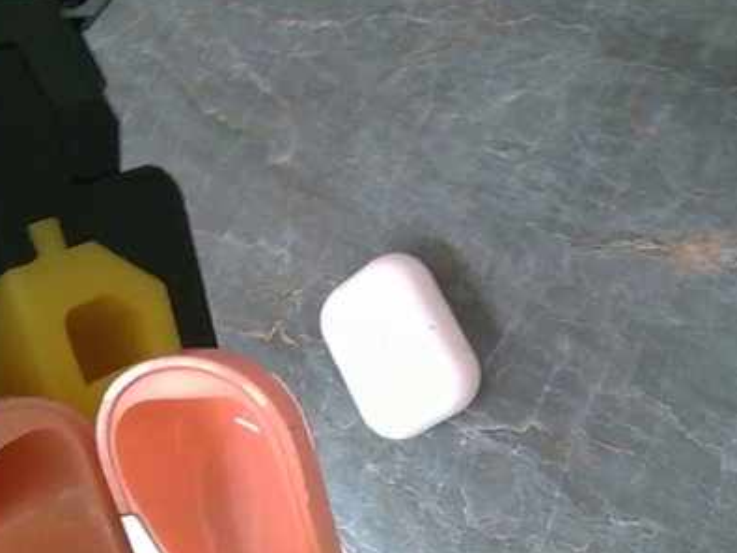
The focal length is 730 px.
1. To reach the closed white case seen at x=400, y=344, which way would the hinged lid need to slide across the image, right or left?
right
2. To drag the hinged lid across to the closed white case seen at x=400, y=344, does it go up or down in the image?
up
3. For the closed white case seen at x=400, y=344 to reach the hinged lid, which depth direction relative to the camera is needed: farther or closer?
closer
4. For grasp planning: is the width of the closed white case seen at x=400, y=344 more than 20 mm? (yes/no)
yes
